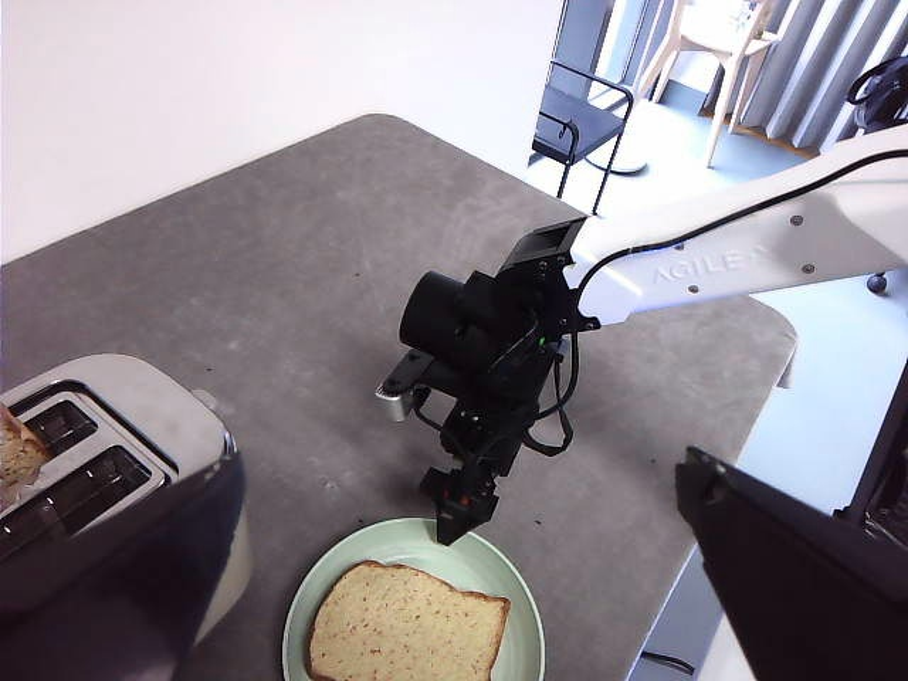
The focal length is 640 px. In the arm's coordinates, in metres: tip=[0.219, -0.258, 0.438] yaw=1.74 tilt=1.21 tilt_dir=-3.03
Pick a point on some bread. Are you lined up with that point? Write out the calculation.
Bread: at (405, 624)
Spot straight below the gripper: below the picture
Gap right in the picture ≈ 0.004 m
Gap up in the picture ≈ 0.164 m
Picture right, in the arm's axes = (cos(yaw), sin(yaw)) = (cos(1.74), sin(1.74)) = (-0.168, 0.986)
Picture up, in the arm's axes = (-sin(yaw), cos(yaw)) = (-0.986, -0.168)
Move = gap right * picture right + gap up * picture up = 0.004 * (-0.168, 0.986) + 0.164 * (-0.986, -0.168) = (-0.162, -0.024) m
New position = tip + move = (0.219, -0.258) + (-0.162, -0.024) = (0.057, -0.282) m
Distance to move = sqrt((-0.162)^2 + (-0.024)^2) = 0.164 m
Lined up (within 0.02 m)? 0.164 >= 0.02, so no
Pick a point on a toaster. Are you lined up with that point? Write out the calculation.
Toaster: at (100, 440)
Spot straight below the gripper: below the picture
Gap right in the picture ≈ -0.200 m
Gap up in the picture ≈ 0.193 m
Picture right, in the arm's axes = (cos(yaw), sin(yaw)) = (cos(1.74), sin(1.74)) = (-0.168, 0.986)
Picture up, in the arm's axes = (-sin(yaw), cos(yaw)) = (-0.986, -0.168)
Move = gap right * picture right + gap up * picture up = -0.200 * (-0.168, 0.986) + 0.193 * (-0.986, -0.168) = (-0.157, -0.230) m
New position = tip + move = (0.219, -0.258) + (-0.157, -0.230) = (0.062, -0.488) m
Distance to move = sqrt((-0.157)^2 + (-0.230)^2) = 0.278 m
Lined up (within 0.02 m)? 0.278 >= 0.02, so no
